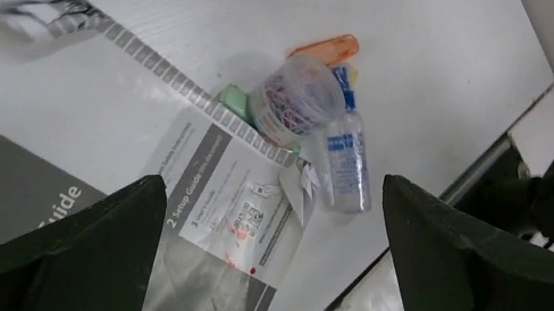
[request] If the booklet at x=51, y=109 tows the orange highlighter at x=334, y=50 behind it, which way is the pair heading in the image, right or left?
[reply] left
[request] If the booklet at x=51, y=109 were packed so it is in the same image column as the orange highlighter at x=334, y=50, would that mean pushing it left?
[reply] no
